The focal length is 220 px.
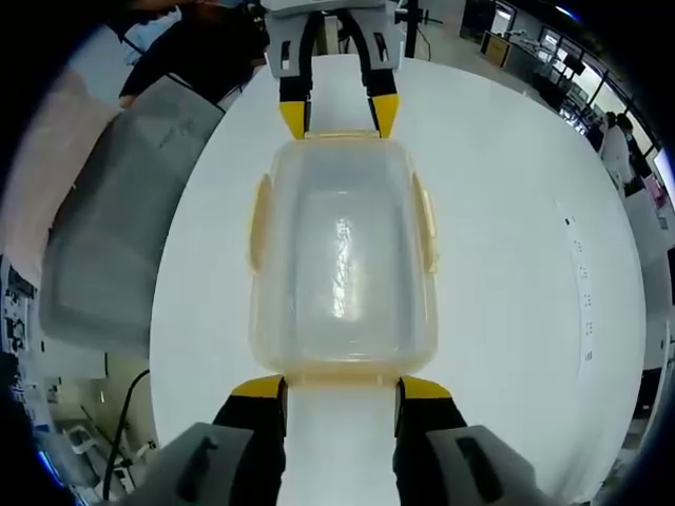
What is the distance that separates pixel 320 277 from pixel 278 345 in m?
0.07

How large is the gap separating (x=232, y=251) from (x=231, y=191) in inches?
3.30

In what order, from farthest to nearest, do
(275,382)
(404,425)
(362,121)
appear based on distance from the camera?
(362,121) > (275,382) > (404,425)

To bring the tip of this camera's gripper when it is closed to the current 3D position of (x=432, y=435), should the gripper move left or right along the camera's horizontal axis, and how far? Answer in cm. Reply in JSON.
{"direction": "right", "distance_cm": 2.1}

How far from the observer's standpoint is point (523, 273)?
0.618 feet

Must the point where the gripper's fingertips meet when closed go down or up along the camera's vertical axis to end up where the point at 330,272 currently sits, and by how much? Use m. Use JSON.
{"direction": "up", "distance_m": 0.055}

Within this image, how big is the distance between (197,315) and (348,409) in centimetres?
17.5

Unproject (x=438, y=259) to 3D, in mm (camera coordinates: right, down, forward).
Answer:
(94, -11, 198)

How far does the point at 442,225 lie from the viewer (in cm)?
20.9

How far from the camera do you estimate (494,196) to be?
21.7 cm

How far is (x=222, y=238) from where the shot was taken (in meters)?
0.22

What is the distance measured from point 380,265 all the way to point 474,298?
99 mm

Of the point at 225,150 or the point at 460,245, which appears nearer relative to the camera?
the point at 460,245

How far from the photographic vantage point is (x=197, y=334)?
19.0 cm

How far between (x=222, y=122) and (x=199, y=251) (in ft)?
0.86

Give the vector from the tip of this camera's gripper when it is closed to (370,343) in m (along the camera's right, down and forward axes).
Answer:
(0.015, 0.005, 0.051)

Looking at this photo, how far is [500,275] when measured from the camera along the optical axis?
0.19 m

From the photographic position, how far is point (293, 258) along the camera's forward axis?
202 millimetres

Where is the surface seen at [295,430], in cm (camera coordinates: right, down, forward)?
(-4.0, 14.4, 16.2)

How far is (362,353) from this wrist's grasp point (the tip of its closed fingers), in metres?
0.05

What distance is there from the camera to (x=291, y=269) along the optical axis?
0.653 feet

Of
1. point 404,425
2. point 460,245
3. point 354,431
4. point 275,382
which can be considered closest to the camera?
point 404,425

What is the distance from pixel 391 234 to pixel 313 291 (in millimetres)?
91

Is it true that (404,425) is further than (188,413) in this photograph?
No

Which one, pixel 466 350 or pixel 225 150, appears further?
pixel 225 150

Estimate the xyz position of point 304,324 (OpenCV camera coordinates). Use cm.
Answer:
(-3.0, 4.5, 18.4)

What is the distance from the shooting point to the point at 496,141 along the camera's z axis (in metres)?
0.25
